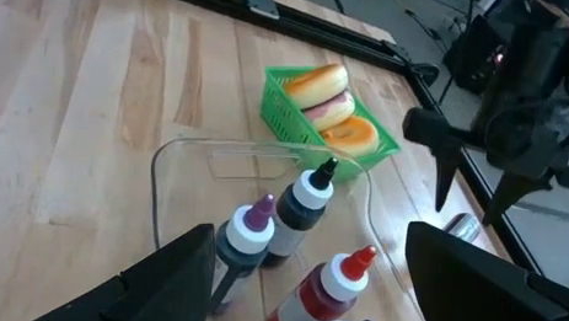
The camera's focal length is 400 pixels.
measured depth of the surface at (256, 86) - 54 centimetres
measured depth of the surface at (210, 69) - 52 centimetres
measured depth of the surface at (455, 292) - 8 centimetres
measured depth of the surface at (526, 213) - 243 centimetres
